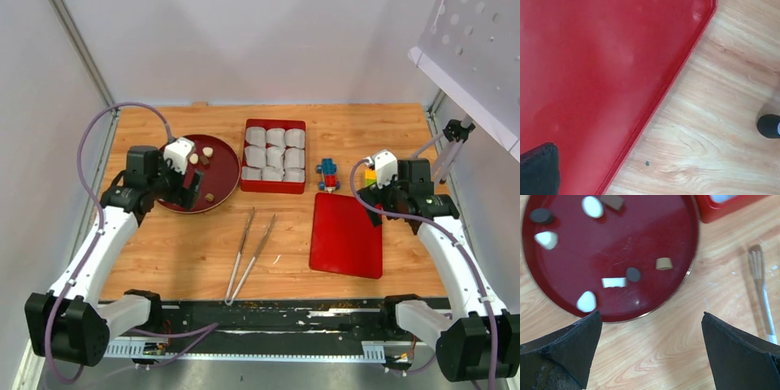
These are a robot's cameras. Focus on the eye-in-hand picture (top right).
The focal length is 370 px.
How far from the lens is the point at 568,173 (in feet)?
0.93

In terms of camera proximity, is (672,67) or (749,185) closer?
(672,67)

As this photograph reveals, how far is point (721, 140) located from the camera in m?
0.30

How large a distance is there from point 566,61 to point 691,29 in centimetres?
9.3

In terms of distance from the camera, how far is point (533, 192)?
0.411ft

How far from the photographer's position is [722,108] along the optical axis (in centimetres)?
29.4

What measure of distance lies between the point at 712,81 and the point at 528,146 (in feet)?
0.47

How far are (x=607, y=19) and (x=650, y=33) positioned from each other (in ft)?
0.10

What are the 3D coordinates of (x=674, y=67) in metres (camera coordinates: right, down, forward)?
(0.019, -0.023, 0.280)

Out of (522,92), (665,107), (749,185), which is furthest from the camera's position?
(749,185)

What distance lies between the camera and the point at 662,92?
0.922 feet

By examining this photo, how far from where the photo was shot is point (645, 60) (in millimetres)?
275

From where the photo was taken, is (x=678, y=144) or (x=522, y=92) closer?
(x=522, y=92)

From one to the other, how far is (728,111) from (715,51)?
0.05 m

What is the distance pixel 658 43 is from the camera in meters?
0.27

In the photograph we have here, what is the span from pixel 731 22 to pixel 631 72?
8.5cm

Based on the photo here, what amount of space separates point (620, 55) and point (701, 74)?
6.3 cm

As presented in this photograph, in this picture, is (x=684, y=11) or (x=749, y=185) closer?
(x=684, y=11)

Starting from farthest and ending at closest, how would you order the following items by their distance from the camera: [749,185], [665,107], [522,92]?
[749,185], [665,107], [522,92]

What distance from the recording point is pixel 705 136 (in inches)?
11.67

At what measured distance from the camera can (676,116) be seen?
0.29 metres

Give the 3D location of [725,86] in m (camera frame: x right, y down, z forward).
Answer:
(0.061, -0.009, 0.291)

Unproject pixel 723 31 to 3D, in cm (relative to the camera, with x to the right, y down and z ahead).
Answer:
(5.7, -5.0, 28.1)
